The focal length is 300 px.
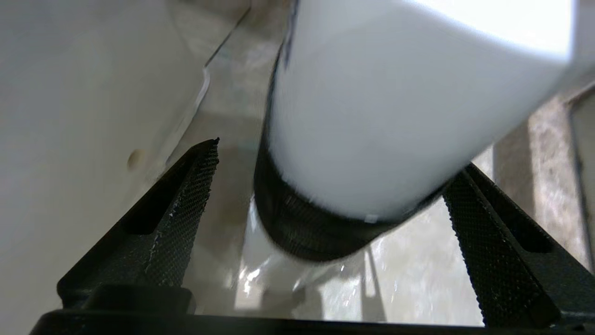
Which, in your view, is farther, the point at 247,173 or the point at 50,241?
the point at 247,173

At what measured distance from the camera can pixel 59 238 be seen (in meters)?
0.17

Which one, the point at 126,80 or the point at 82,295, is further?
the point at 126,80

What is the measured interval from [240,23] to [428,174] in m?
0.35

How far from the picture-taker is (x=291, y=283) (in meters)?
0.21

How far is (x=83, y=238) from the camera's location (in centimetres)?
18.8

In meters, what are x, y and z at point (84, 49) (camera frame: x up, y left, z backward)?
(0.057, 0.102, -0.144)

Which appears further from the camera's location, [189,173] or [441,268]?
[441,268]

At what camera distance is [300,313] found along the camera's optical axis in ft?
0.69

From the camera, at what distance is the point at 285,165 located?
7.3 centimetres

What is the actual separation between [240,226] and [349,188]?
0.586 ft

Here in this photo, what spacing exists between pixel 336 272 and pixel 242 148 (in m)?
0.13

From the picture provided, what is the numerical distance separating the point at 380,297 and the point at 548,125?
23.1cm

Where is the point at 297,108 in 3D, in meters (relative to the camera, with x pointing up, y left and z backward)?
(0.012, 0.000, -0.060)

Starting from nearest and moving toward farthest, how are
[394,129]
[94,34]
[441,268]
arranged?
1. [394,129]
2. [94,34]
3. [441,268]

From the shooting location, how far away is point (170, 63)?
226mm

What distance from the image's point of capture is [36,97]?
128mm

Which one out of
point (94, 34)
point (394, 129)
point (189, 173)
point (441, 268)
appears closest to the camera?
point (394, 129)

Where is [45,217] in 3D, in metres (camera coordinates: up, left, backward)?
(-0.026, 0.131, -0.155)

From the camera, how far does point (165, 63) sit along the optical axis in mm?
218

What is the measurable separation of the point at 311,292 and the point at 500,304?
0.16m

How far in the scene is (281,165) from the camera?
7.4 centimetres

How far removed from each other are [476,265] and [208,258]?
0.579ft
